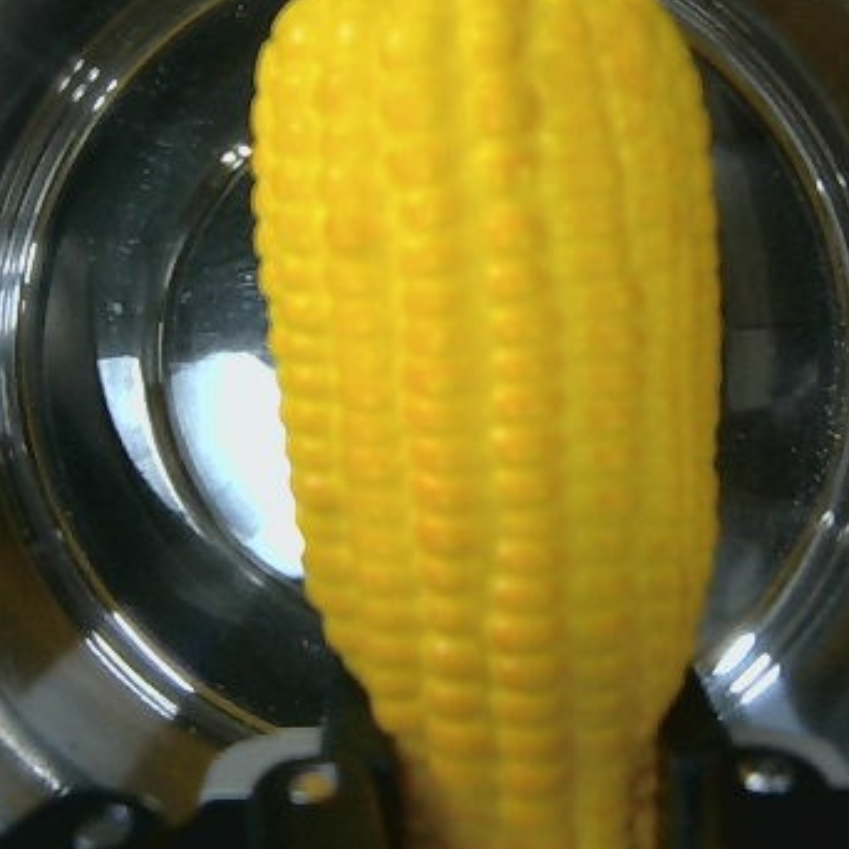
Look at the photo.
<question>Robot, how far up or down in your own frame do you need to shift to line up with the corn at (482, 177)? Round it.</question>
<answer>up 7 cm</answer>
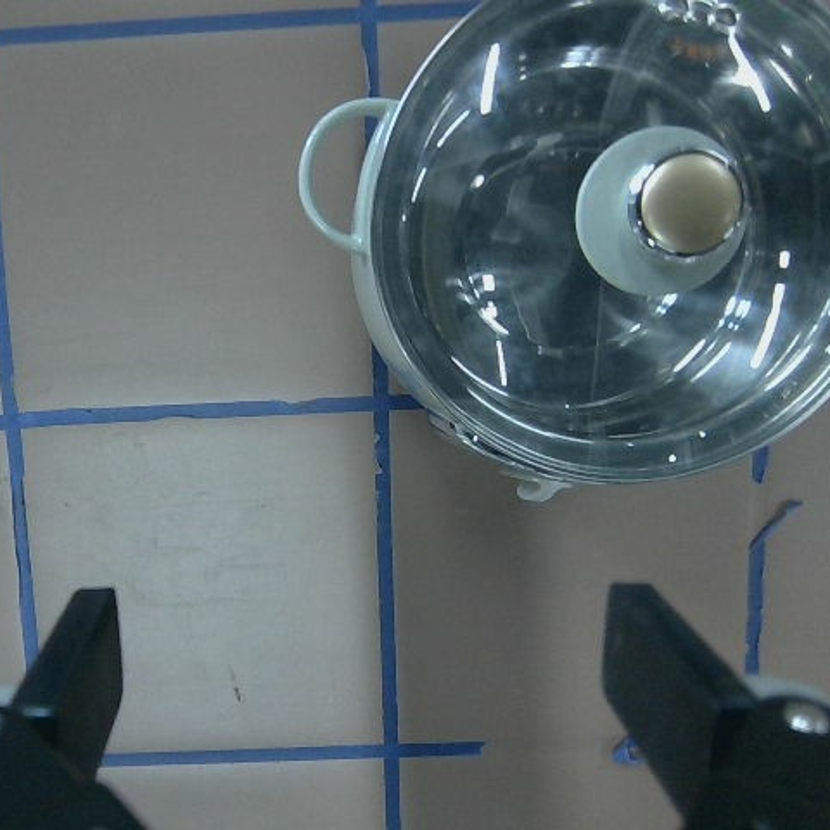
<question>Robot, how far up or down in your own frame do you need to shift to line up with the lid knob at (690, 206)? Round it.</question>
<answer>up 8 cm</answer>
